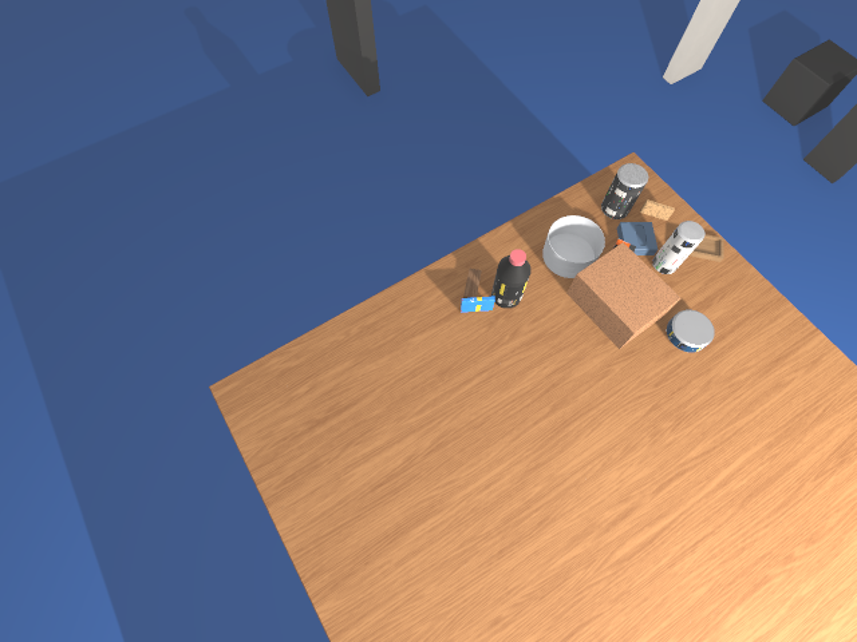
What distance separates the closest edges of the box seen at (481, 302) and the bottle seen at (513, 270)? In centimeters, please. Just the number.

1.1

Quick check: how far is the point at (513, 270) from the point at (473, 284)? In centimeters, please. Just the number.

13.9

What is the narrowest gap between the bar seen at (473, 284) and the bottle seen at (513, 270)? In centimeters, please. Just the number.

3.0

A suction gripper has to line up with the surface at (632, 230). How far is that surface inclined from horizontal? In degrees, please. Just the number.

5

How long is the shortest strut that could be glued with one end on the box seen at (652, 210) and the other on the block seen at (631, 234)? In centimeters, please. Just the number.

3.7

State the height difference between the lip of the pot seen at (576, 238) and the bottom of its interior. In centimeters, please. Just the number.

6.5

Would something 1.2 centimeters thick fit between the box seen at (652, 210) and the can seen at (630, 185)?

yes

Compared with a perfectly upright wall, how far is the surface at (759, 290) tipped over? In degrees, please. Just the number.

90

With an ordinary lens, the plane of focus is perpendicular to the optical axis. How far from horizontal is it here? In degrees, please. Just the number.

24

